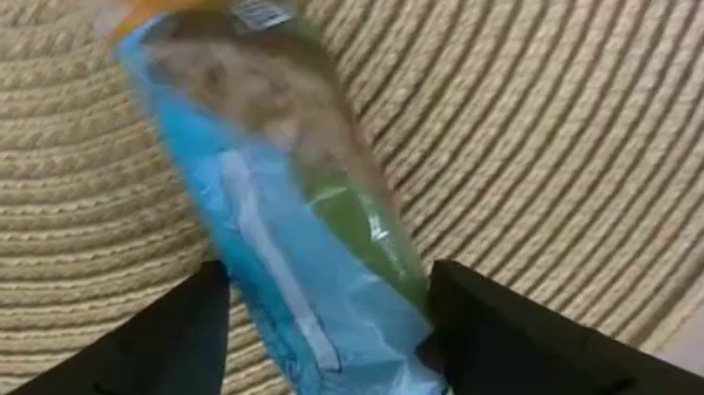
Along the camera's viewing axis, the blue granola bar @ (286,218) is 9 centimeters out.
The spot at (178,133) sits 9 centimeters from the camera.
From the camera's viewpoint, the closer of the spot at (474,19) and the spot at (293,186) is the spot at (293,186).
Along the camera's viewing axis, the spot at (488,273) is 12 centimeters out.
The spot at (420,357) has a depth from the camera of 9 centimeters.
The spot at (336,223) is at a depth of 9 centimeters.
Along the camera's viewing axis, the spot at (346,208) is 9 centimeters out.
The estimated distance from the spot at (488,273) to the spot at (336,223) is 5 centimeters.
